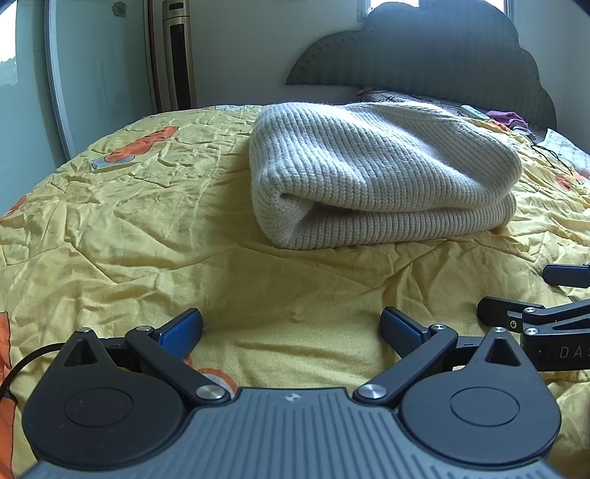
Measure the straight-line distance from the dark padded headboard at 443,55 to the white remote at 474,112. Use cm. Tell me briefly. About 51.3 cm.
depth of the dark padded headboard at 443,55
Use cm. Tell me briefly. About 111.6 cm.
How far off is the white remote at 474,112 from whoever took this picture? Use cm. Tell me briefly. I'd estimate 93.8 cm.
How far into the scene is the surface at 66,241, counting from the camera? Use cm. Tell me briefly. 19.8 cm or so.
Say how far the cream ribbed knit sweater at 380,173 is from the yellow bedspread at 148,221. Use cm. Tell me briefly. My estimate is 19.4 cm.
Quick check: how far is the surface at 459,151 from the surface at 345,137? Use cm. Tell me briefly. Looks like 11.3 cm.
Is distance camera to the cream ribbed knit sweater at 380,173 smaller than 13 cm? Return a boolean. False
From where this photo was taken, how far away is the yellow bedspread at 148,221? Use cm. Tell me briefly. It's 22.0 cm away.
